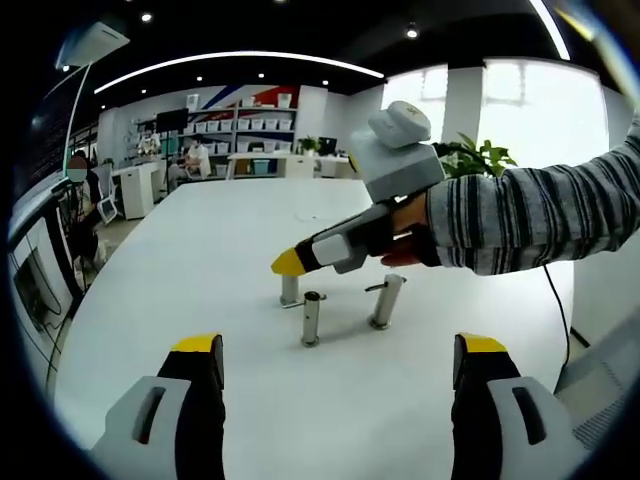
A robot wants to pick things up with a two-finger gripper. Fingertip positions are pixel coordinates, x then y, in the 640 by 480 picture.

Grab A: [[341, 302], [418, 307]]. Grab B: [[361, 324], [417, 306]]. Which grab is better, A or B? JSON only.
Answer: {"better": "A", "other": "slips"}

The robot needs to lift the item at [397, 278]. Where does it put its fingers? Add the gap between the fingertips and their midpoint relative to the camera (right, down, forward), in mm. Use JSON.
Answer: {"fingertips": [[349, 303], [410, 301]], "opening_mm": 70, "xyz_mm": [50, 61, 212]}

